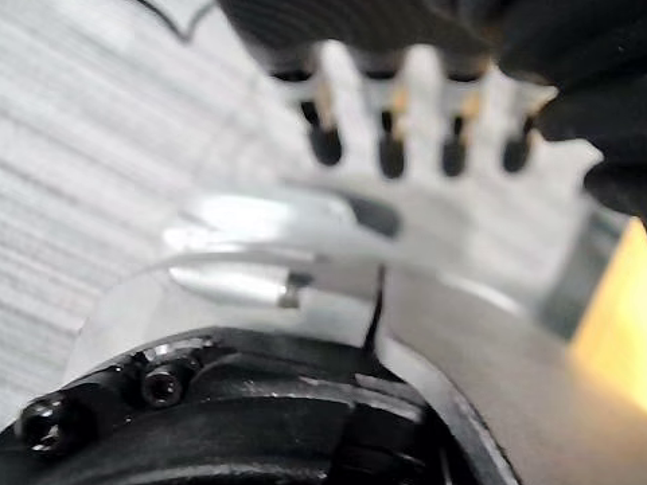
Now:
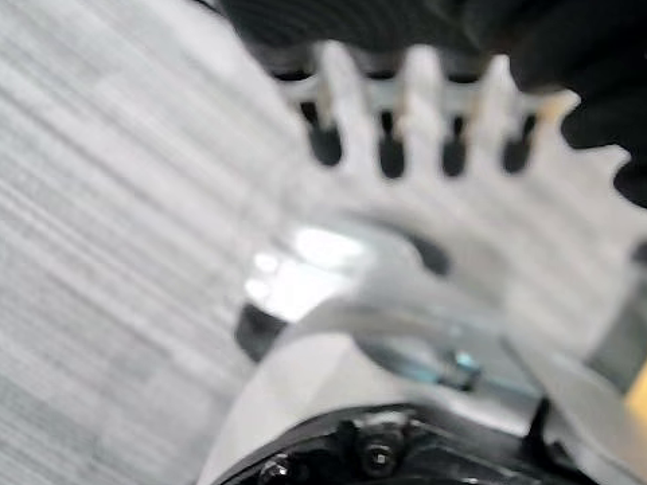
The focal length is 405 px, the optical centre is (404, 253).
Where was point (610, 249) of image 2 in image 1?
[557, 185]
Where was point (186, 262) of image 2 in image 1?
[119, 256]
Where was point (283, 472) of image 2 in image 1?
on the gripper
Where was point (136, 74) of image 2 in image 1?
[22, 57]
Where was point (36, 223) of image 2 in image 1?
out of view
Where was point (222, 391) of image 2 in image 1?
hidden
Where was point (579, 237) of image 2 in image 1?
[526, 176]
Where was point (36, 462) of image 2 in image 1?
hidden
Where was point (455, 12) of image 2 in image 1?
on the gripper
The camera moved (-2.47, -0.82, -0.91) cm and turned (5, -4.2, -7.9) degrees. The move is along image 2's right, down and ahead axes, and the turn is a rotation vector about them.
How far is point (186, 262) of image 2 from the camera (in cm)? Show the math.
In image 1: (119, 256)
Lens distortion: small
Corrected for the turn = (119, 256) rotated by (-5, 4.2, 7.9) degrees = (161, 255)
Parallax in x = 161 - 186 = -25 px
Pixels from centre = 161 - 404 = -243 px
Depth = (focal length × move right - pixels from centre × move ahead) / parallax = (405 × (-2.47) - (-243) × (-0.91)) / (-25) = (-1000.35 - 221.13) / (-25) = -1221.48 / (-25) = 48.9 cm
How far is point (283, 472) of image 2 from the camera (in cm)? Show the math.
In image 1: it moves with the camera, so can't triangulate
Depth ≈ 7.5 cm
